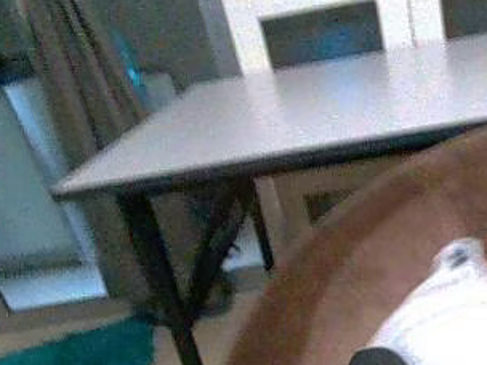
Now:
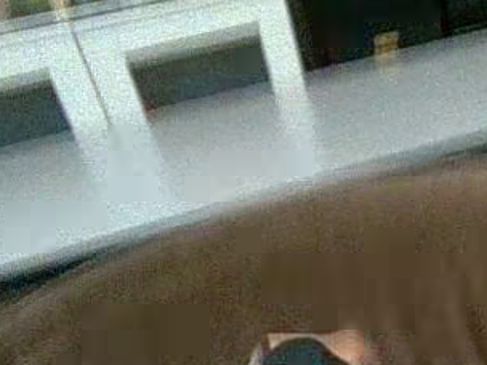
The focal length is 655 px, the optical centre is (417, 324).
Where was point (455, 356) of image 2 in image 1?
out of view
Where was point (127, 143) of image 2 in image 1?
[435, 60]
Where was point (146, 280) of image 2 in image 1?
out of view
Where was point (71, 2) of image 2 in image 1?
out of view
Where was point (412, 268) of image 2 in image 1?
out of view
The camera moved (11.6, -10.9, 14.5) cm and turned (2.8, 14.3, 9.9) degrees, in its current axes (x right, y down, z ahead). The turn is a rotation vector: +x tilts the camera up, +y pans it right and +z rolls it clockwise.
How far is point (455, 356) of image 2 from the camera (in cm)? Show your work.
Match in image 1: out of view, so can't triangulate
Depth by eye ≈ 51.3 cm
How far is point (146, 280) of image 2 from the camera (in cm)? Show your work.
Match in image 1: out of view, so can't triangulate
Depth by eye ≈ 50.3 cm
